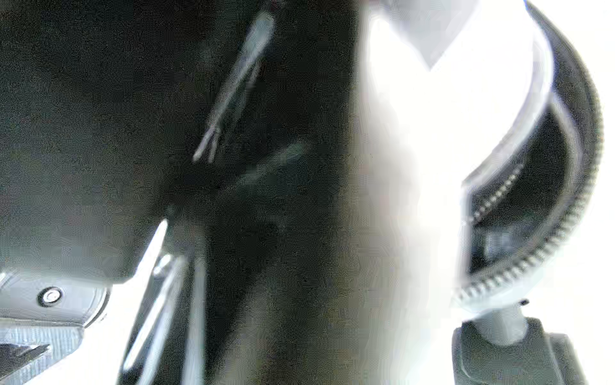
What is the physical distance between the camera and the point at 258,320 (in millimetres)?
90

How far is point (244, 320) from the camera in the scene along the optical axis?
9.6 cm

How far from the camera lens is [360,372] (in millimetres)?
79
